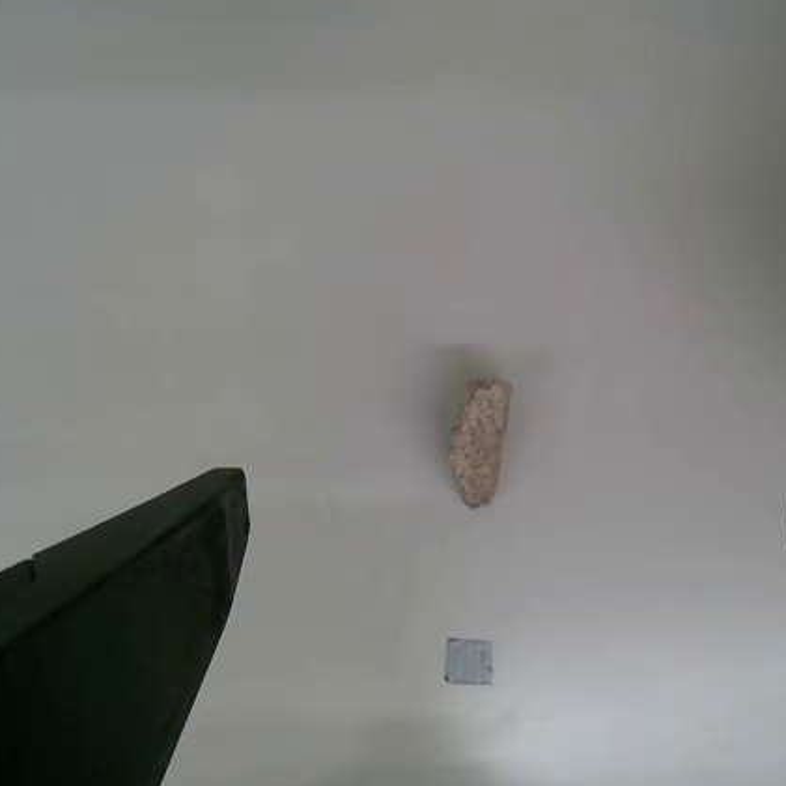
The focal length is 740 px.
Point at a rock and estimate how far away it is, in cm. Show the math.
Position in the image: (475, 456)
Edges: (467, 504), (486, 381)
Apparent size = √((486 − 467)² + (504 − 381)²) = 124 px
Real size ≈ 6.5 cm
Distance = focal length × real size ÷ apparent size = 740 × 6.5 ÷ 124 = 38.8 cm
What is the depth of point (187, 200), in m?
0.39
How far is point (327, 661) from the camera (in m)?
0.40
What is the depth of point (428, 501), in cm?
39.7
